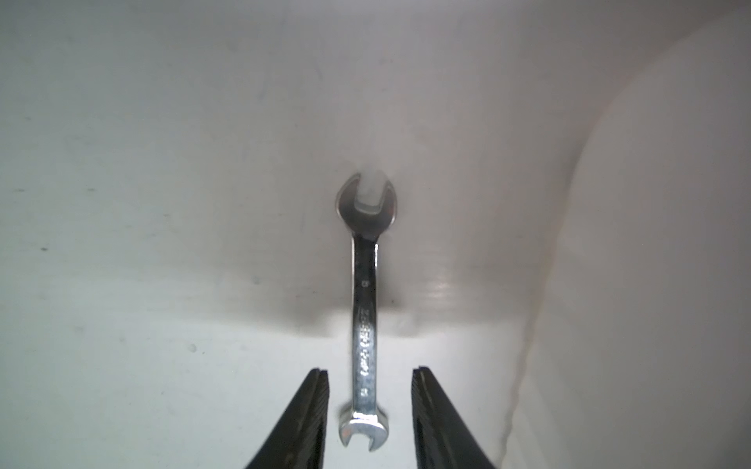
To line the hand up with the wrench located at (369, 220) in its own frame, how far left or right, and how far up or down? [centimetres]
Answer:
It's 0.1 cm left and 5.1 cm up.
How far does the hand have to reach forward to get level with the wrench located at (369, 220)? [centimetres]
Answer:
Still 1.8 cm.
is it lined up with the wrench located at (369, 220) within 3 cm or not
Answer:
Nope
